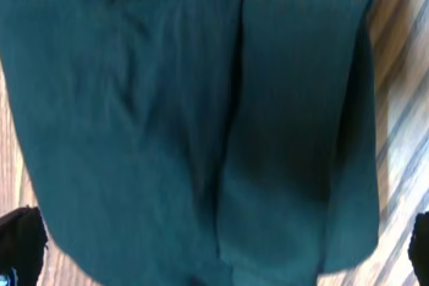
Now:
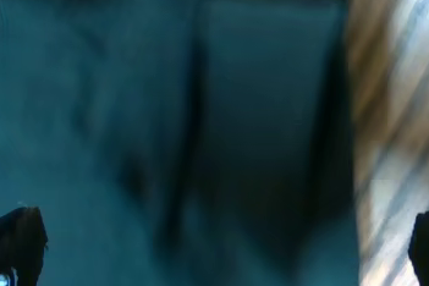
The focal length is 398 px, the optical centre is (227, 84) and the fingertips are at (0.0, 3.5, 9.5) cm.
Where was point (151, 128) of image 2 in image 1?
[195, 106]
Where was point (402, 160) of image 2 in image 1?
[417, 128]
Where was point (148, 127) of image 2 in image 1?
[192, 105]
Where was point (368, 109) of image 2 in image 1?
[387, 80]
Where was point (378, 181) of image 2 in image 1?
[395, 147]
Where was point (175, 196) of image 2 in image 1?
[215, 166]
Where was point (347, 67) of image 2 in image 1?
[368, 44]
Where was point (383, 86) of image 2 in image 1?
[400, 61]
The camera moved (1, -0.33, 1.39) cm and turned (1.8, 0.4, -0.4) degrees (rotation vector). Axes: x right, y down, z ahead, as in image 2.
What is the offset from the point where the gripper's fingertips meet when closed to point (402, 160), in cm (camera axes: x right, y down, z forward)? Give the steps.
Match in image 1: (417, 128)
Lens distortion: small
Without the rotation = (417, 128) rotated by (-1.8, -0.4, 0.4) degrees = (414, 142)
Disparity in y = 142 - 160 = -18 px
Pixels from centre = 142 - 84 = 58 px
Depth = (focal length * move down - pixels from centre * move ahead) / disparity = (398 * (-0.33) - 58 * 1.39) / (-18) = (-131.34 - 80.62) / (-18) = -211.96 / (-18) = 11.8 cm
Right of the camera = (x - centre x) * depth / focal length = (402 - 227) * 11.8 / 398 = 5.2 cm
Down from the camera = (y - centre y) * depth / focal length = (160 - 84) * 11.8 / 398 = 2.3 cm
From the fingertips = (right, down, depth) - fingertips = (5.2, 2.3, 11.8) - (0.0, 3.5, 9.5) = (5.2, -1.2, 2.3) cm
Between the fingers? no
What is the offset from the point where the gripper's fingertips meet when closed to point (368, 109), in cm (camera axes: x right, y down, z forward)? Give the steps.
Match in image 1: (387, 80)
Lens distortion: small
Without the rotation = (387, 80) rotated by (-1.8, -0.4, 0.4) degrees = (384, 94)
Disparity in x = 384 - 368 = 16 px
Pixels from centre = 384 - 227 = 157 px
Depth = (focal length * move right - pixels from centre * move ahead) / disparity = (398 * 1 - 157 * 1.39) / 16 = (398 - 218.23) / 16 = 179.77 / 16 = 11.2 cm
Right of the camera = (x - centre x) * depth / focal length = (368 - 227) * 11.2 / 398 = 4.0 cm
Down from the camera = (y - centre y) * depth / focal length = (109 - 84) * 11.2 / 398 = 0.7 cm
From the fingertips = (right, down, depth) - fingertips = (4.0, 0.7, 11.2) - (0.0, 3.5, 9.5) = (4.0, -2.8, 1.7) cm
Between the fingers? no
